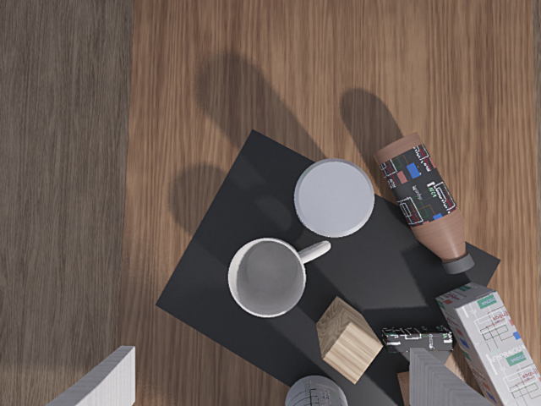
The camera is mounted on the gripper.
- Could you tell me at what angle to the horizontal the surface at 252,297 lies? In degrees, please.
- 84°
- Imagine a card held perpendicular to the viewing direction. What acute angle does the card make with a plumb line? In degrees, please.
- 84°
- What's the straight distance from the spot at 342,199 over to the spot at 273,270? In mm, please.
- 151 mm
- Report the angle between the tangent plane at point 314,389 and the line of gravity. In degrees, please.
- 0°
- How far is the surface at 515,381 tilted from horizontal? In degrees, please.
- 0°
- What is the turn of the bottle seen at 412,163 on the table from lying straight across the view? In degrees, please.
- 64°
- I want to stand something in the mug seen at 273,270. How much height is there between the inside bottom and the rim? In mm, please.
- 70 mm
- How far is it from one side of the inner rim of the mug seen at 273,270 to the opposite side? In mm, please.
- 76 mm
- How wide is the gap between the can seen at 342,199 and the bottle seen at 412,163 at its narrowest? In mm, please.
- 36 mm
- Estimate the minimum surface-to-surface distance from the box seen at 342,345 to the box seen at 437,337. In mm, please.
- 28 mm
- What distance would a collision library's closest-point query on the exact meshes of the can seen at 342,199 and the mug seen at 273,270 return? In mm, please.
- 7 mm
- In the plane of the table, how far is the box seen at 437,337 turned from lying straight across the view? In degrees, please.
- 4°
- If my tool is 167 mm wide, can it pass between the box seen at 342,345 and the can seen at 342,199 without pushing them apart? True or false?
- false
